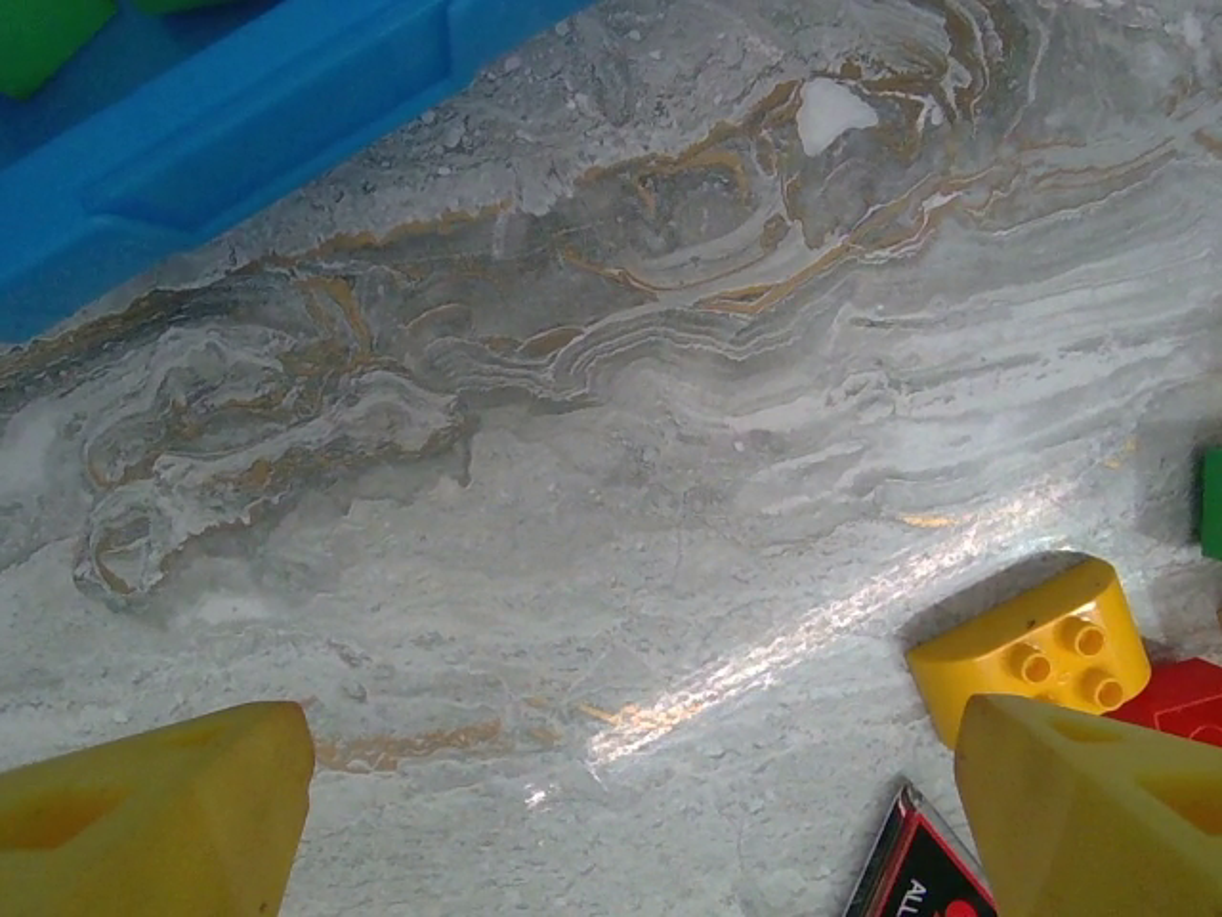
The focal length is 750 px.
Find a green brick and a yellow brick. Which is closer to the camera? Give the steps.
Green brick: at (44, 33), depth: about 16.2 cm
Yellow brick: at (1062, 644), depth: about 19.7 cm
Compare the depths: 16.2 < 19.7
Closer: green brick
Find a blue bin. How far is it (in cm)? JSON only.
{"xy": [188, 119], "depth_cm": 12.7}
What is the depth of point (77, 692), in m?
0.190
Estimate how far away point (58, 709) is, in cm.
19.0
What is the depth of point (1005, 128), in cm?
20.0
